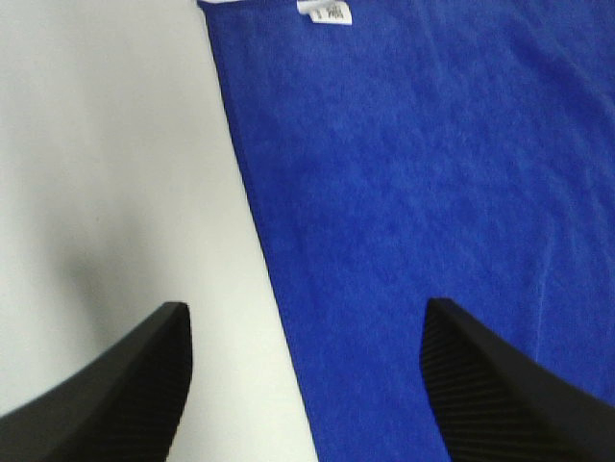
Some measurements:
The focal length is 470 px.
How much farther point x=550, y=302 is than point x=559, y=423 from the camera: 289 millimetres.
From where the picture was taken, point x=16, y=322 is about 243 millimetres away.
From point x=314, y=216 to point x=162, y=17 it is 144 millimetres.
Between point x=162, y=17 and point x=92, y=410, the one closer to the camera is point x=92, y=410.
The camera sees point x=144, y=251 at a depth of 264 millimetres.
